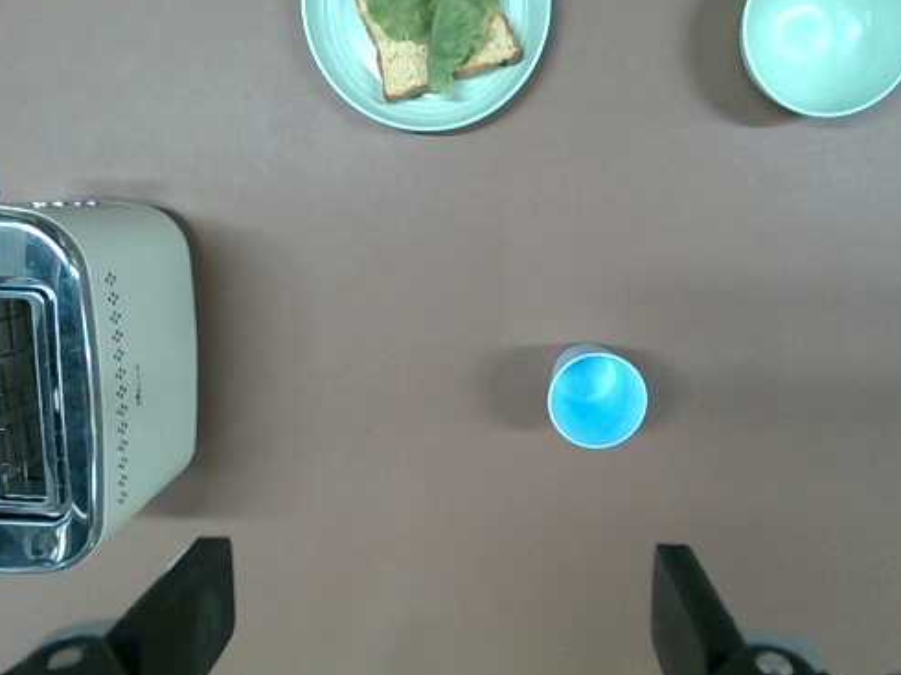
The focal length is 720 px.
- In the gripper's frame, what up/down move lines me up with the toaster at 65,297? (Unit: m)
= up by 0.047
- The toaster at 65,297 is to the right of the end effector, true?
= No.
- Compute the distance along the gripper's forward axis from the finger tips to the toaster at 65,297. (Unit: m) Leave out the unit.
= 0.291
